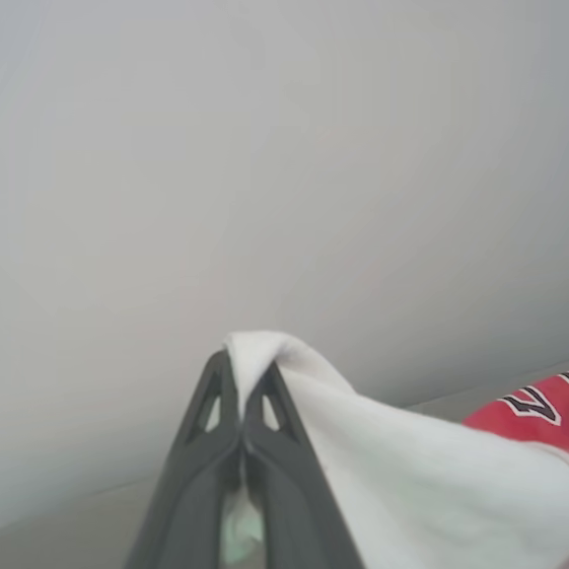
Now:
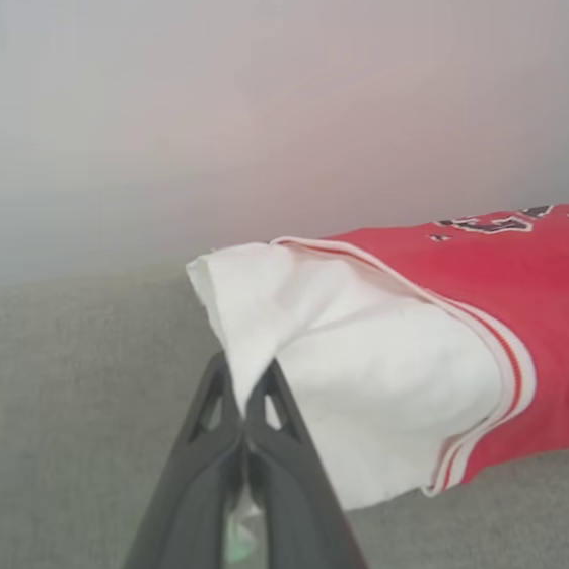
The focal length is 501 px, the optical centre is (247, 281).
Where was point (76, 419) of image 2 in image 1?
[134, 522]
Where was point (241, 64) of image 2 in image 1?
[208, 317]
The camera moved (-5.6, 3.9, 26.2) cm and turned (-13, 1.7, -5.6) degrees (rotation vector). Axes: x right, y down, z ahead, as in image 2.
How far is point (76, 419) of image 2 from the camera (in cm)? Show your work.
In image 1: (134, 522)
Lens distortion: small
Without the rotation = (134, 522) rotated by (13, -1.7, 5.6) degrees = (111, 384)
Disparity in x = 111 - 76 = 35 px
Pixels from centre = 111 - 247 = -136 px
Depth = (focal length * move right - pixels from centre * move ahead) / disparity = (501 * (-5.6) - (-136) * 26.2) / 35 = (-2805.6 - (-3563.2)) / 35 = 757.6 / 35 = 21.6 cm
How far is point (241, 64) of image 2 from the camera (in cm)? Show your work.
In image 1: (208, 317)
Lens distortion: small
Without the rotation = (208, 317) rotated by (13, -1.7, 5.6) degrees = (195, 198)
Disparity in y = 198 - 64 = 134 px
Pixels from centre = 198 - 281 = -83 px
Depth = (focal length * move down - pixels from centre * move ahead) / disparity = (501 * 3.9 - (-83) * 26.2) / 134 = (1953.9 - (-2174.6)) / 134 = 4128.5 / 134 = 30.8 cm
